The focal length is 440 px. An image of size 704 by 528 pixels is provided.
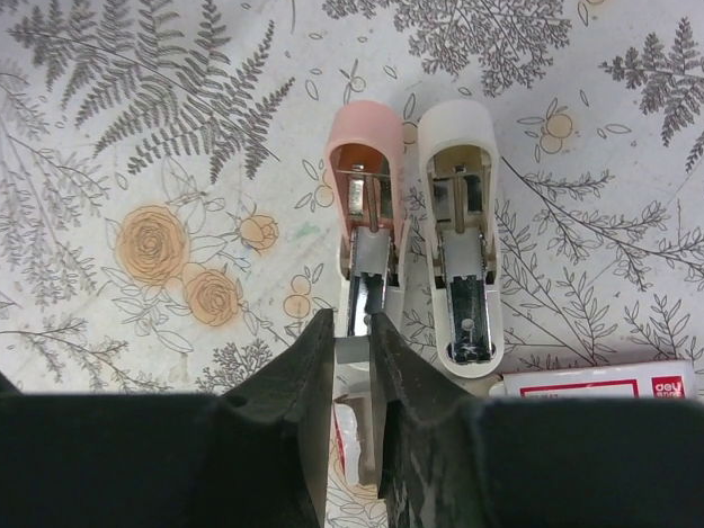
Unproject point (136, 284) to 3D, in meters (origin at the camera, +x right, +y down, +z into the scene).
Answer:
(-0.107, 0.010, 0.220)

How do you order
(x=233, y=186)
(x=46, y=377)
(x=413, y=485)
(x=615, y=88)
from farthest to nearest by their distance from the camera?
(x=46, y=377), (x=233, y=186), (x=615, y=88), (x=413, y=485)

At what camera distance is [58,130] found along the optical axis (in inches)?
8.85

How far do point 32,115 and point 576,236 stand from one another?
0.886ft

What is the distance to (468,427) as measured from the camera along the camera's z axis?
33 mm

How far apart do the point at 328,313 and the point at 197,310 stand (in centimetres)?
10.0

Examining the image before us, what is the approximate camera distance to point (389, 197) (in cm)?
15.1

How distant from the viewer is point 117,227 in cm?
22.0

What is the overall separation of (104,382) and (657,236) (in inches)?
10.41

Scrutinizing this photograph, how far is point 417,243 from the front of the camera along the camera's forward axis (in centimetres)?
19.1

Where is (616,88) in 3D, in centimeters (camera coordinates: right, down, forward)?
(10.5, -7.0, 17.3)

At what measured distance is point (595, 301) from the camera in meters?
0.178

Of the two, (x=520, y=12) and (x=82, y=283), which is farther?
(x=82, y=283)

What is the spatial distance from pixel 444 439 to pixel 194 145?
0.203 metres

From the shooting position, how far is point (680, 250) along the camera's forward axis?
0.171 meters

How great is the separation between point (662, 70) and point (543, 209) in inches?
2.70

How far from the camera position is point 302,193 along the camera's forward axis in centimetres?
20.0

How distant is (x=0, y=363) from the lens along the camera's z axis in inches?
9.40

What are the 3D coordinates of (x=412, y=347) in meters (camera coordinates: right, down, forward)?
(0.027, 0.037, 0.193)

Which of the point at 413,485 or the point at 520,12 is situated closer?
the point at 413,485

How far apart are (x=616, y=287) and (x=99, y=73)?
10.17 inches

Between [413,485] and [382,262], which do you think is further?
[382,262]

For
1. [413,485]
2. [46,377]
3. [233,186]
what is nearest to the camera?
[413,485]
